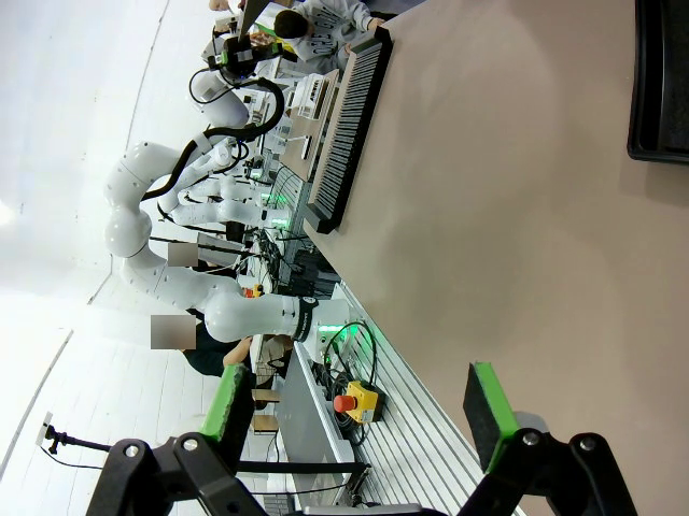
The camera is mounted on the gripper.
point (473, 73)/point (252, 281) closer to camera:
Point (473, 73).
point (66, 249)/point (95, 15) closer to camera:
Point (95, 15).
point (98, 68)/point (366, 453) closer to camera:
Point (366, 453).
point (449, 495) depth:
0.57 m.
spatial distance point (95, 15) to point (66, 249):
3.10 m.
